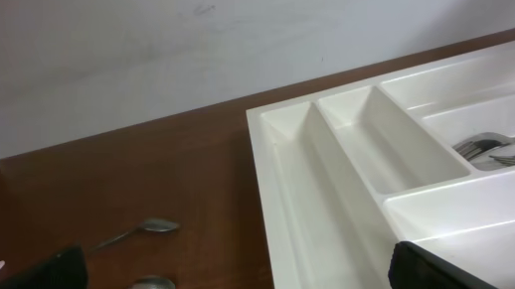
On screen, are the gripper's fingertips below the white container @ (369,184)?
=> yes
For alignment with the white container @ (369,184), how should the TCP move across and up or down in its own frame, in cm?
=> 11.1 cm to the right / 7.9 cm down
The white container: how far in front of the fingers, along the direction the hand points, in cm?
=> 16.4 cm
